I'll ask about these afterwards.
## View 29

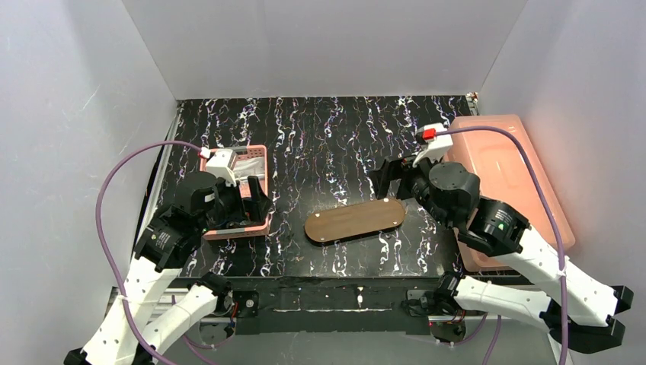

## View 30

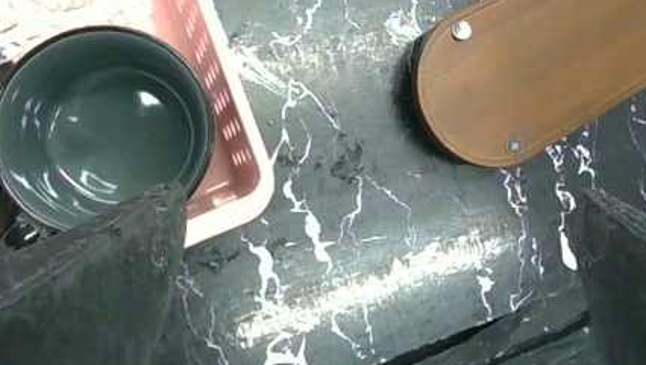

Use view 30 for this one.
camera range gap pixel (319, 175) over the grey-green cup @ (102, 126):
65 mm
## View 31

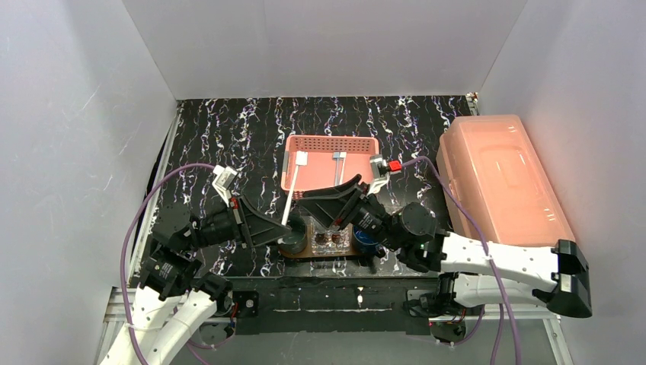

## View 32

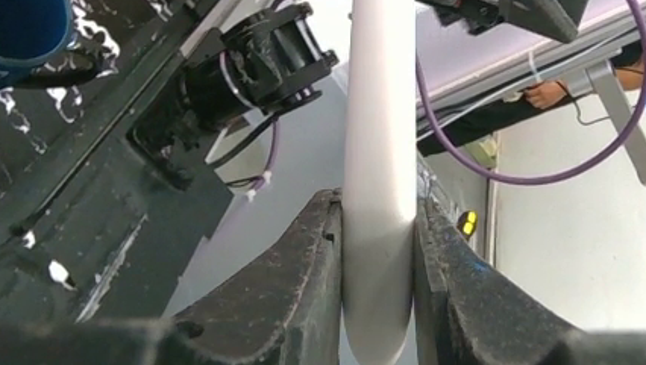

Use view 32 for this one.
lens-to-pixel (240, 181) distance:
655 mm
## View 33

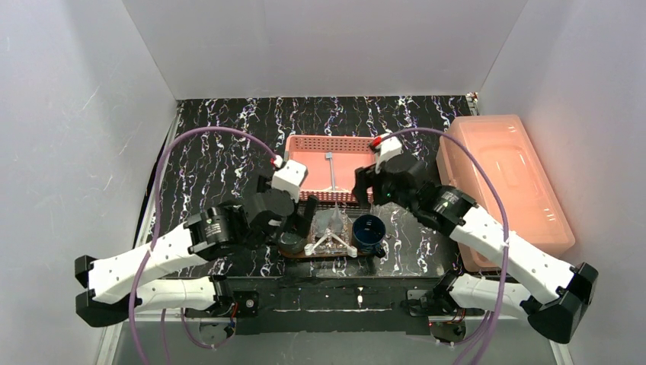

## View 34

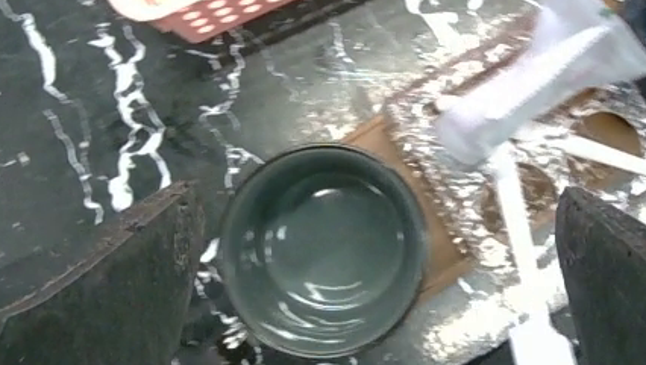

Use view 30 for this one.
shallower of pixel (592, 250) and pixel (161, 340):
pixel (592, 250)
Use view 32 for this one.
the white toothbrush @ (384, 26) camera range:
129 mm
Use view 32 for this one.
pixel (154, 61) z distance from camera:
616 mm
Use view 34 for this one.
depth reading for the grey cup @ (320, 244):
362 mm
